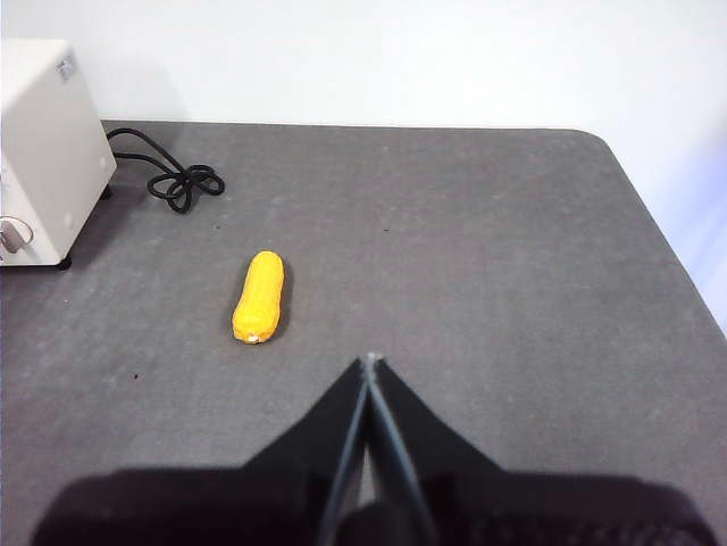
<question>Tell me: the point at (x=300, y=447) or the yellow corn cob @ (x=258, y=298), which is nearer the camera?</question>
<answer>point at (x=300, y=447)</answer>
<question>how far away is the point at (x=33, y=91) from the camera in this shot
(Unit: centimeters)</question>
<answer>52.2</answer>
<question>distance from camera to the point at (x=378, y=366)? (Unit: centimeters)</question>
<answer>12.3</answer>
